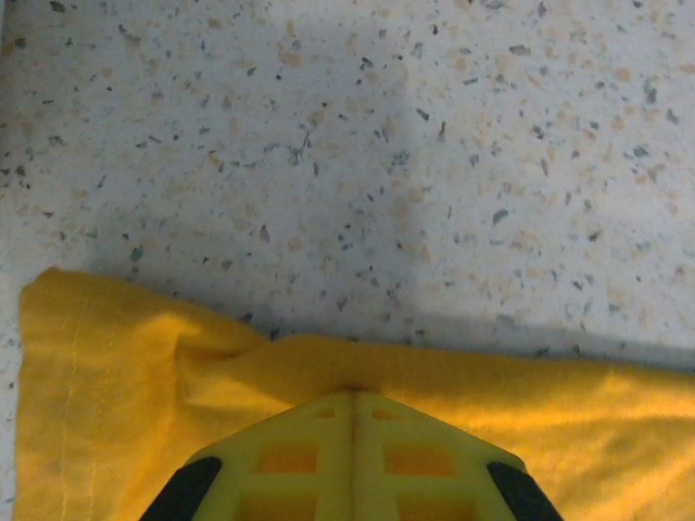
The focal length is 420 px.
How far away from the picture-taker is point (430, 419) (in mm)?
76

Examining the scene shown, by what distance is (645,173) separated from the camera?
0.10m

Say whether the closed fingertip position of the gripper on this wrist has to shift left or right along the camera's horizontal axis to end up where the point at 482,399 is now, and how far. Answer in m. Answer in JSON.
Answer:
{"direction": "right", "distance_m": 0.030}

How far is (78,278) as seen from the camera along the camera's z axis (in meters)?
0.10

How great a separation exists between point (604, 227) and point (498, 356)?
1.61 inches

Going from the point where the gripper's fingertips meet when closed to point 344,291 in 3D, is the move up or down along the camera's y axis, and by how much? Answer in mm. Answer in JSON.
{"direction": "up", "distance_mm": 26}

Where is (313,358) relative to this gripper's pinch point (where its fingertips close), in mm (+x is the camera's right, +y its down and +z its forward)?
(-9, -12, 4)

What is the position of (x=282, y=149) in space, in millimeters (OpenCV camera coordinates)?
(-16, -28, 105)

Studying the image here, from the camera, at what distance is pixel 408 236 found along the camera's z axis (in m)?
0.10

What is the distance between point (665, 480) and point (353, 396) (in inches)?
3.14

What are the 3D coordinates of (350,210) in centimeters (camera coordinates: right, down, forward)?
(0.1, -1.2, 10.5)

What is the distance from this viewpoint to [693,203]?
101mm

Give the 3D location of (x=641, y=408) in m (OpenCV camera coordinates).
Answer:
(0.069, 0.035, 0.099)

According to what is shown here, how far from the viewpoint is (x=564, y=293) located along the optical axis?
0.340 ft

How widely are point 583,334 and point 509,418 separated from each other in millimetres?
28

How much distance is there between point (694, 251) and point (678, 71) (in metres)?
0.04

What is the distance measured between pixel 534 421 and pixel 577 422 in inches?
0.41

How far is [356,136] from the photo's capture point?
104mm

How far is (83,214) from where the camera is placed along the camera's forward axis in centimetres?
10.8

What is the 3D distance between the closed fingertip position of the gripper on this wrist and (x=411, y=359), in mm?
18

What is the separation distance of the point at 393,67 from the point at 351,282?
5.4 cm

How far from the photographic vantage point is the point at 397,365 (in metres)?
0.10
